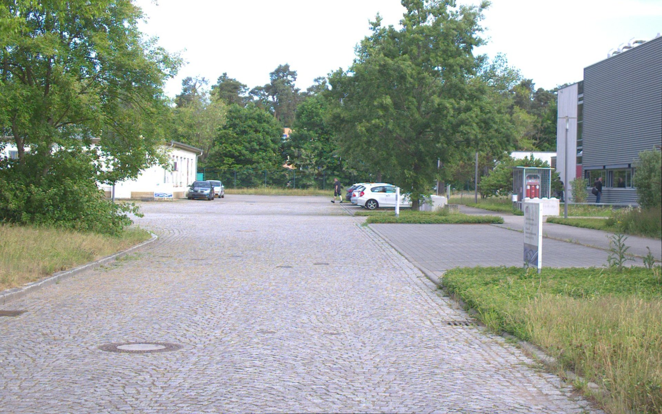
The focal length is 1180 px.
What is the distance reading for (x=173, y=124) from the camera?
27.4 m

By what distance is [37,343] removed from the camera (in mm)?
11439

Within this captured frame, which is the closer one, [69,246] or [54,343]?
[54,343]

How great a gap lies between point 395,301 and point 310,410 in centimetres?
822

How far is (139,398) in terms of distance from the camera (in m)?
8.59

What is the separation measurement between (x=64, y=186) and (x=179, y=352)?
1628 centimetres

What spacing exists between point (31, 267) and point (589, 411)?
11641 millimetres

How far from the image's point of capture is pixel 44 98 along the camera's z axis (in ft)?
82.6

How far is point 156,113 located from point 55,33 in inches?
115

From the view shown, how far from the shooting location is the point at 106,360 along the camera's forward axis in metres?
10.5

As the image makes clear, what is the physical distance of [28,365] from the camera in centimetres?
1016

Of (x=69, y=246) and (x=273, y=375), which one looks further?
(x=69, y=246)

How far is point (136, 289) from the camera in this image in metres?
17.3

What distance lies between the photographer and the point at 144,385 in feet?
29.5

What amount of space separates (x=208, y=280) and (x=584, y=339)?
8313 mm

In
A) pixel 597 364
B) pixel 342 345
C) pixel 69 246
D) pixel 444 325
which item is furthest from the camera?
pixel 69 246

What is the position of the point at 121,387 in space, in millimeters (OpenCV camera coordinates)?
(-1578, 1400, 9012)

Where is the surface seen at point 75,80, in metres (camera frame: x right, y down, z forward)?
(-5.36, -2.58, 24.98)

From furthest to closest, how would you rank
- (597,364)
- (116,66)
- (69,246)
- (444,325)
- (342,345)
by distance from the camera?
(116,66)
(69,246)
(444,325)
(342,345)
(597,364)

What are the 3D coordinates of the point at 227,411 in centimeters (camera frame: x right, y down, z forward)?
(-70, 142, 807)

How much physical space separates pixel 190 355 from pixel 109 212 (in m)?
16.3

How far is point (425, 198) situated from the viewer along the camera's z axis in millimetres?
55664

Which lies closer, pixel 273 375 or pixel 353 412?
pixel 353 412
